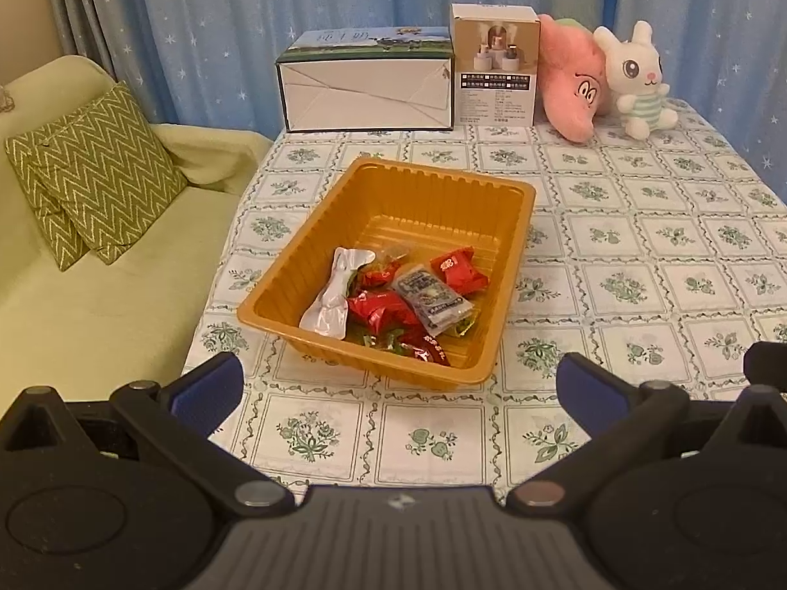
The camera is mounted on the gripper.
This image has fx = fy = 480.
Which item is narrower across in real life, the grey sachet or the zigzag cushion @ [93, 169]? grey sachet
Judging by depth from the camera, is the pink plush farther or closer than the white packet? farther
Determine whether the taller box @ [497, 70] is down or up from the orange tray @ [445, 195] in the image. up
